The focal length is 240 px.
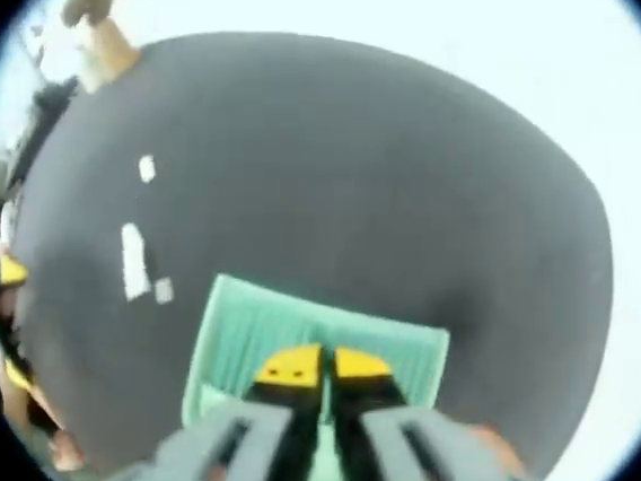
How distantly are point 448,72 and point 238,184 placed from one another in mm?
276

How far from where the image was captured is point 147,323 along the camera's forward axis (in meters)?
0.130

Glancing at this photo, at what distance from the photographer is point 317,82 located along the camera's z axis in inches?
7.53

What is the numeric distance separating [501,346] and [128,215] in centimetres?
31.4

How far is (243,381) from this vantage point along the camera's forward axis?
10.8cm

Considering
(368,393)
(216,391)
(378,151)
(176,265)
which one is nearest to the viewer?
(368,393)

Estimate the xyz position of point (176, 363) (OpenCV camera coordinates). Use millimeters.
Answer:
(-97, 83, 122)

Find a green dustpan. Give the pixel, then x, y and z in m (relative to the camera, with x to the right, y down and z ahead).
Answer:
[406, 346], at (0.047, 0.058, 0.115)

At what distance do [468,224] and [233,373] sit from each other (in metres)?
0.181

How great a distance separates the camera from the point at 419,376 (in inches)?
4.23

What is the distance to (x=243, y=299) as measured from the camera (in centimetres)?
12.3

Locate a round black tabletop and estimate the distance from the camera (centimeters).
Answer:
[384, 187], 15.6 centimeters

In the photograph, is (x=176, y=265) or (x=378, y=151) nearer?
(x=176, y=265)

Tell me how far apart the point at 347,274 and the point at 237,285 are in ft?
0.211

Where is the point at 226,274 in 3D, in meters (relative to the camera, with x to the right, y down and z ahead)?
(-0.059, 0.022, 0.140)

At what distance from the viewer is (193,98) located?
0.634 feet

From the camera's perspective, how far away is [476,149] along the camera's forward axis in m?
0.168

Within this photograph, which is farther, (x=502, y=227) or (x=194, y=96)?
(x=194, y=96)

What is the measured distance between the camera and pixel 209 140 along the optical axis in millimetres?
173
